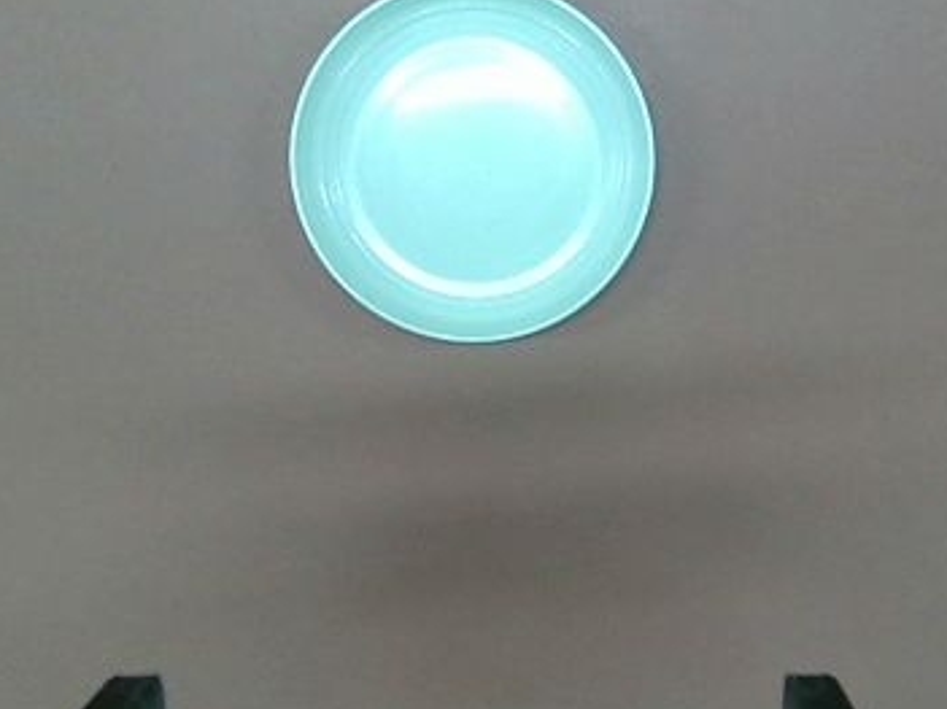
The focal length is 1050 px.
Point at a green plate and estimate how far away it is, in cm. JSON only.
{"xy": [470, 144], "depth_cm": 58.5}
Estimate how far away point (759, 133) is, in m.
0.591
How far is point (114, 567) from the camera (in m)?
0.624
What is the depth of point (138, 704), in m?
0.140
